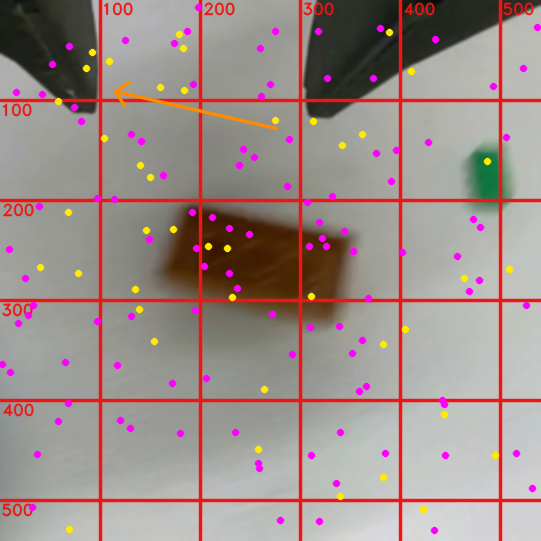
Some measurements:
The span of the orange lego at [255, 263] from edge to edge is 1.2 inches.
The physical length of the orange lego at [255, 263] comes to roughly 2.4 inches.
